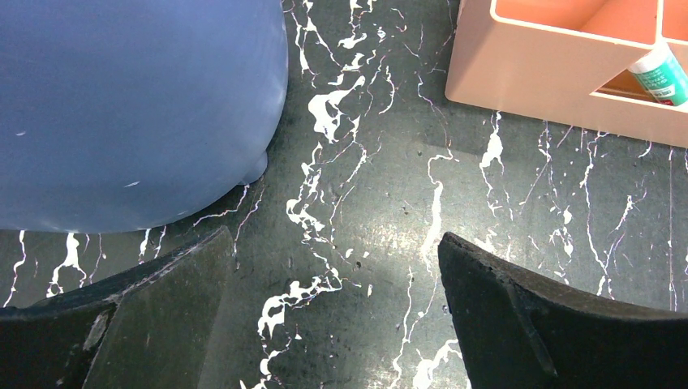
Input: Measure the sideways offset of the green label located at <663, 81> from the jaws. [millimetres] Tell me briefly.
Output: Maybe 193 mm to the right.
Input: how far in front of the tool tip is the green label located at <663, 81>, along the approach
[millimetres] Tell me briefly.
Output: 104 mm along the approach axis.
